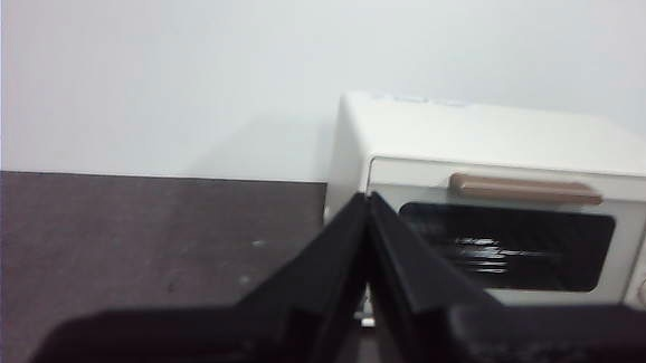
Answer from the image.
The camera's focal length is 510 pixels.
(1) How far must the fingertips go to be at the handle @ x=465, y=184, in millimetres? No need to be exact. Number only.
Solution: 329
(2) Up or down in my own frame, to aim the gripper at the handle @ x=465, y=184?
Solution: down
